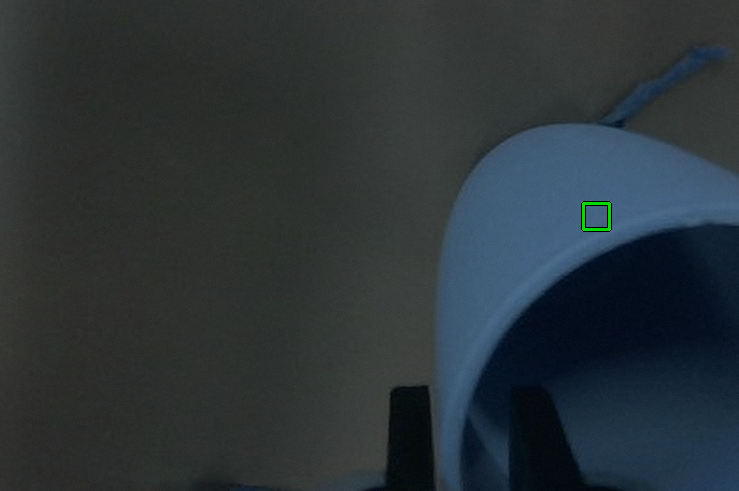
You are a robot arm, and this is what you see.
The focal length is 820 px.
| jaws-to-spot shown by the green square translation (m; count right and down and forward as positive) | 0.020, -0.048, -0.018 |
